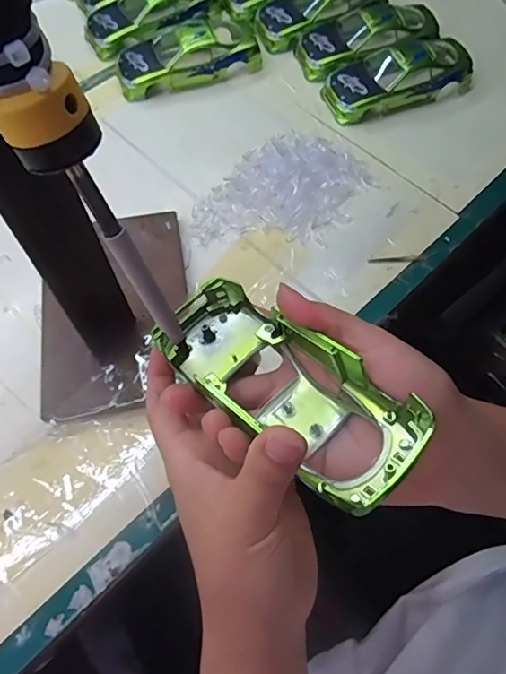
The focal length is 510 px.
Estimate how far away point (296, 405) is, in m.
0.217
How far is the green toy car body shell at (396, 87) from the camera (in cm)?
45.4
